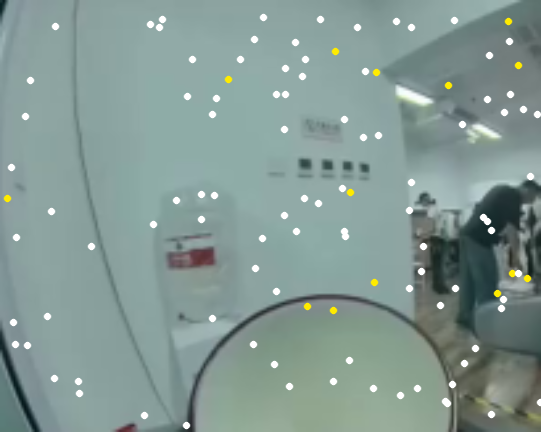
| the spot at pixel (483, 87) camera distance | 3.77 meters |
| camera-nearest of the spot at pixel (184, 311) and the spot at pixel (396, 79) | The spot at pixel (184, 311) |
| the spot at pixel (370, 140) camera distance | 1.56 meters |
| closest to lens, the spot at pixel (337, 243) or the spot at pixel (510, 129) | The spot at pixel (337, 243) |
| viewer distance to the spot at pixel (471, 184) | 4.55 meters |
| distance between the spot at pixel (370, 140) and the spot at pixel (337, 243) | 0.65 meters |
